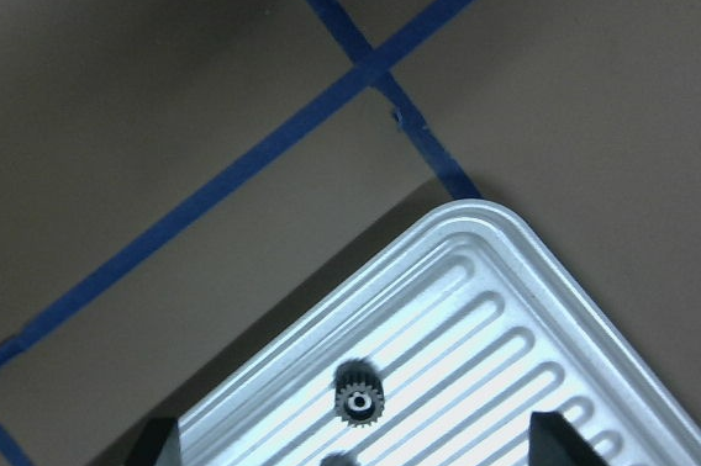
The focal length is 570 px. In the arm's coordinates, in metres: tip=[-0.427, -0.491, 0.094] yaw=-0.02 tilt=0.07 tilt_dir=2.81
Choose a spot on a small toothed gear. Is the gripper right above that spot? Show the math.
Small toothed gear: pixel (359, 388)
Going straight down, the gripper lands at: (350, 336)
Offset right in the image ≈ 0.003 m
Offset up in the image ≈ -0.020 m
Image right, in the arm's axes = (cos(yaw), sin(yaw)) = (cos(-0.02), sin(-0.02)) = (1.000, -0.020)
Image up, in the arm's axes = (-sin(yaw), cos(yaw)) = (0.020, 1.000)
Move = offset right * image right + offset up * image up = 0.003 * (1.000, -0.020) + (-0.020) * (0.020, 1.000) = (0.003, -0.020) m
New position = tip + move = (-0.427, -0.491) + (0.003, -0.020) = (-0.424, -0.511) m
Length of the move = sqrt(0.003^2 + (-0.020)^2) = 0.02022 m
Lined up (within 0.02 m)? 0.02022 >= 0.02, so no
